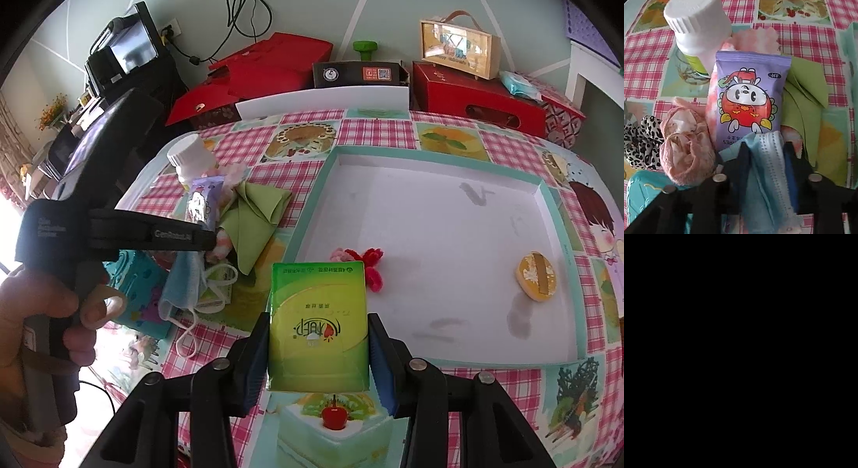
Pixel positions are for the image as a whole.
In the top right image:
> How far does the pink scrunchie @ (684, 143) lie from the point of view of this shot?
It's 4.8 inches away.
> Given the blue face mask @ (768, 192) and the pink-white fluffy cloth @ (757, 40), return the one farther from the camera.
The pink-white fluffy cloth is further away.
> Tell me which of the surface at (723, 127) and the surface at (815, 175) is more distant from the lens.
The farther one is the surface at (723, 127).
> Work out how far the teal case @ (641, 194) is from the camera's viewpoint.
The teal case @ (641, 194) sits about 3.7 inches away.
